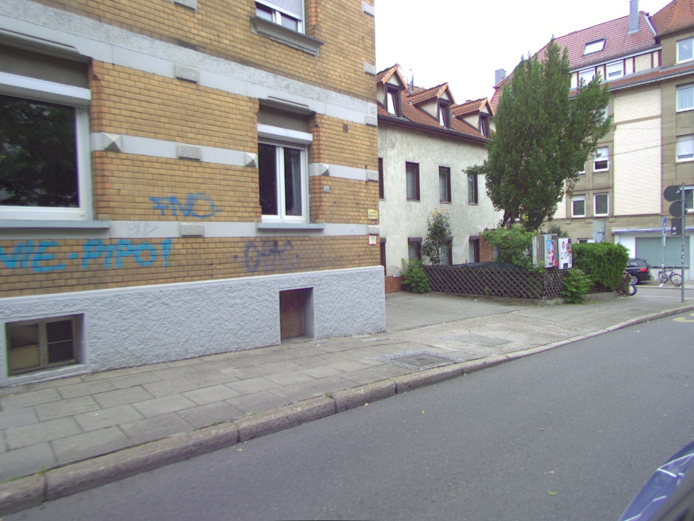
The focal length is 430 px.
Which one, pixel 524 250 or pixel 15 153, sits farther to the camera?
pixel 524 250

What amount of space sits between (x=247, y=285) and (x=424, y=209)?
42.6 ft

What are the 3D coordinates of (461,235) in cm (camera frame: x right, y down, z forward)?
(527, -110, 2024)

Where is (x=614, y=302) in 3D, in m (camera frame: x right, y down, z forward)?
(8.82, 1.33, 14.70)

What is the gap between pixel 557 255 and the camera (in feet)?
47.1

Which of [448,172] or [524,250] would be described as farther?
[448,172]

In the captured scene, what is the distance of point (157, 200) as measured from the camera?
18.9ft

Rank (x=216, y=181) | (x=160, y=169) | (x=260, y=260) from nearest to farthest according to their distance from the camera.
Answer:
(x=160, y=169)
(x=216, y=181)
(x=260, y=260)

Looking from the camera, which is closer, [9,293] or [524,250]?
[9,293]

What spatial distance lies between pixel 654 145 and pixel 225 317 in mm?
34342

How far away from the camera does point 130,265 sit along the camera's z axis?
5546 mm

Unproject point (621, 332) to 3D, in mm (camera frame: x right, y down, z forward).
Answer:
(6025, 1512, 9798)

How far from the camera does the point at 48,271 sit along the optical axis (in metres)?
4.89

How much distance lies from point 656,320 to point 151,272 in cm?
1259

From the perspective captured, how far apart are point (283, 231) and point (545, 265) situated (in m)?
10.0

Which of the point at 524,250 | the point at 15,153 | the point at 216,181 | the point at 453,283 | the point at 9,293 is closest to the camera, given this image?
the point at 9,293

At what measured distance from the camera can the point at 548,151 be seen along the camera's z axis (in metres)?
15.1

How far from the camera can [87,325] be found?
5119 mm

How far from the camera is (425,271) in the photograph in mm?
17160

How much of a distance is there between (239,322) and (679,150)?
34131 millimetres

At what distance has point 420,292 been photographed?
55.3 ft

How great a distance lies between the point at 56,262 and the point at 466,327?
7724 mm

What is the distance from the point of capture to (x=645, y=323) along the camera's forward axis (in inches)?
439
